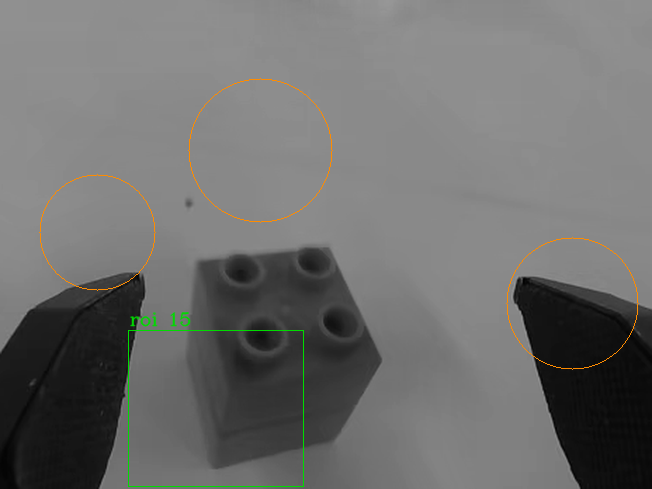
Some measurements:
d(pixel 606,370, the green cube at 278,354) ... 5.5 cm
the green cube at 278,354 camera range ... 10.5 cm
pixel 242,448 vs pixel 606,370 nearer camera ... Pixel 606,370
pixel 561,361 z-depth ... 8.9 cm
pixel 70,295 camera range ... 8.0 cm
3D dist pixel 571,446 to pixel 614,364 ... 1.7 cm
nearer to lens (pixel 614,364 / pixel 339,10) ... Pixel 614,364
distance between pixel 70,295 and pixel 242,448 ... 6.0 cm
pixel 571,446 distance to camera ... 8.4 cm
